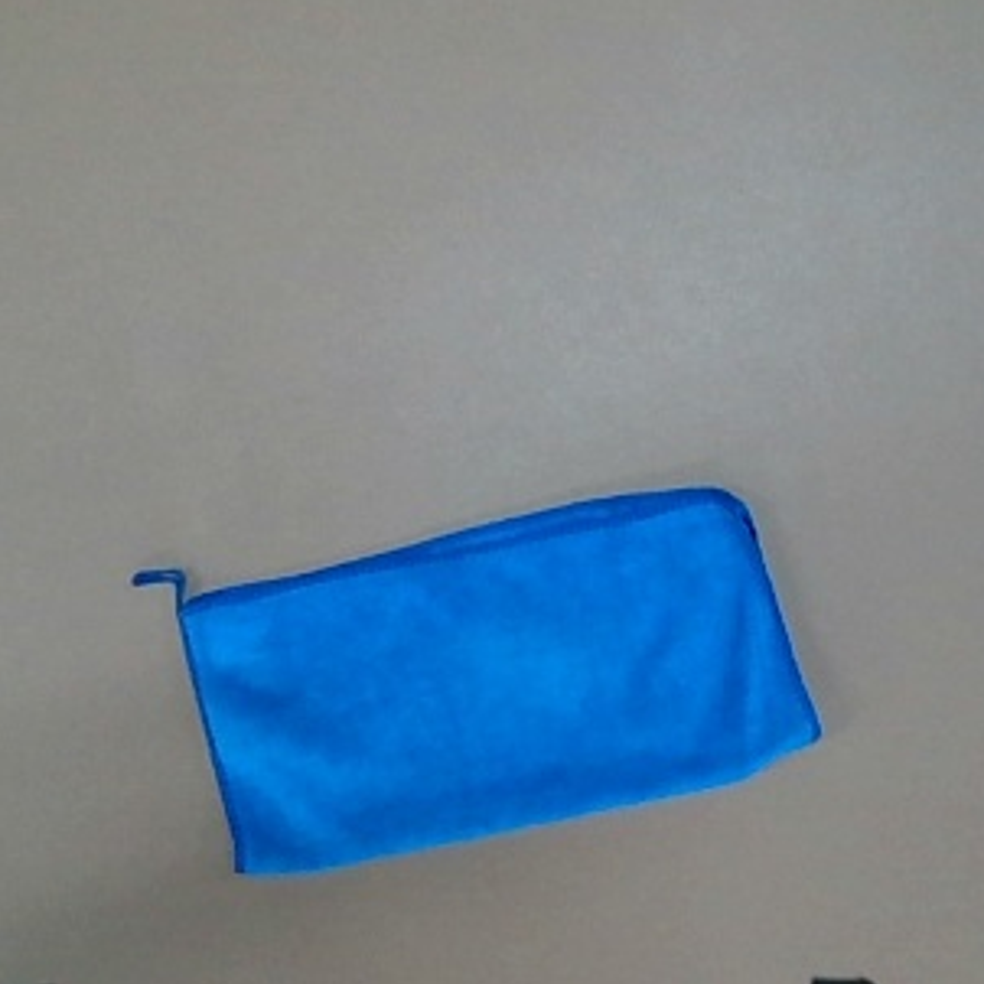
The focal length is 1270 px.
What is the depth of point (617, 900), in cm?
64.3
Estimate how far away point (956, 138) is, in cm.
61.5
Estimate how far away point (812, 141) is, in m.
0.615
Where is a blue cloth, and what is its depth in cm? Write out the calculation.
Position in the image: (539, 669)
Edge pixels: (210, 743), (776, 615)
Apparent size = sqrt((776 - 210)**2 + (743 - 615)**2) = 580 px
Real size ~ 28.9 cm
Depth = focal length * real size / apparent size = 1270 * 28.9 / 580 = 63.3 cm
